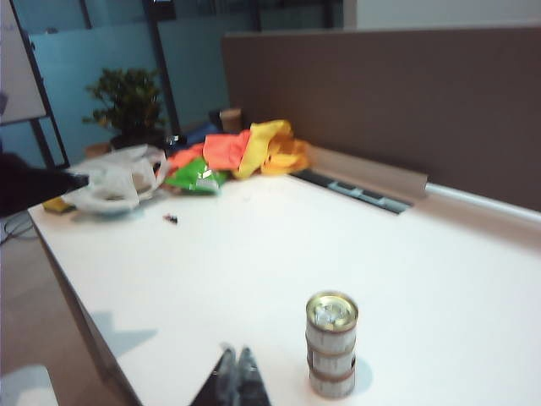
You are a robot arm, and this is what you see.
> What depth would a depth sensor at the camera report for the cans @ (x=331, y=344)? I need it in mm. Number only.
388
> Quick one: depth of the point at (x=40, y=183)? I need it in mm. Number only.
383
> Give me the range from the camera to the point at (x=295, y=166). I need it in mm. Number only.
1037
